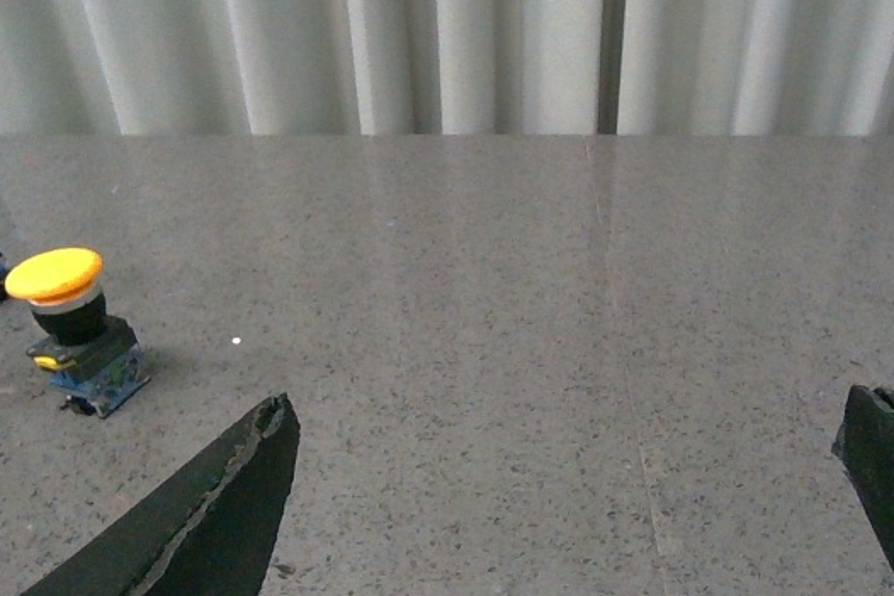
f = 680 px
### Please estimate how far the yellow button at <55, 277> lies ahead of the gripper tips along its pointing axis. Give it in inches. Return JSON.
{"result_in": 6.9}

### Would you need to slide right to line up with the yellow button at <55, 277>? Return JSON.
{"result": false}

